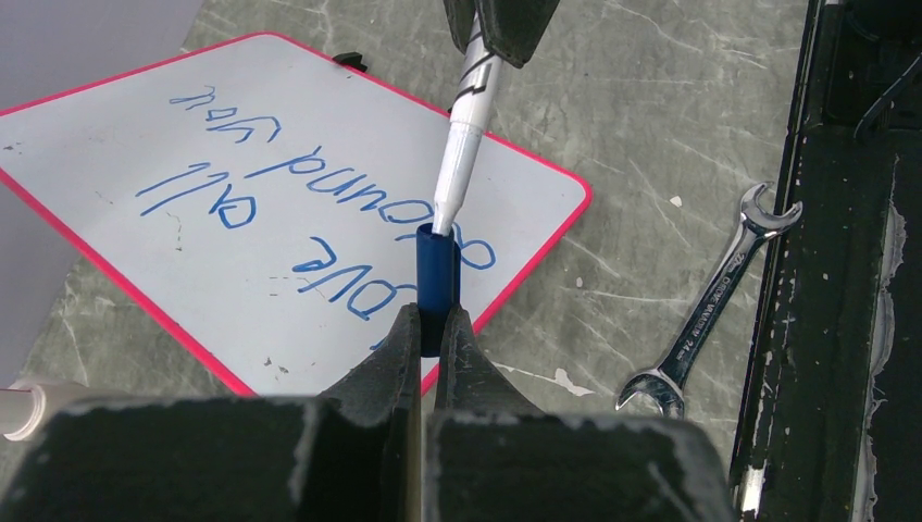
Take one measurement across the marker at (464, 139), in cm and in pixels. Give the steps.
Actual span ≈ 5.0 cm
Endpoints: (441, 235), (486, 49)
Span in the image = √((486 - 441)² + (235 - 49)²) = 191 px
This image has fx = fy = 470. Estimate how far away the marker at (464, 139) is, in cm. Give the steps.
Depth = focal length × actual span / span in the image = 470 × 5.0 / 191 = 12.3 cm
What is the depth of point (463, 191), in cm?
12.6
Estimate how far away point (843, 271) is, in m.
0.345
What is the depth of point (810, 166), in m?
0.372
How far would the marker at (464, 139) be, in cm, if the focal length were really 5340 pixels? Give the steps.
Depth = focal length × actual span / span in the image = 5340 × 5.0 / 191 = 139.8 cm
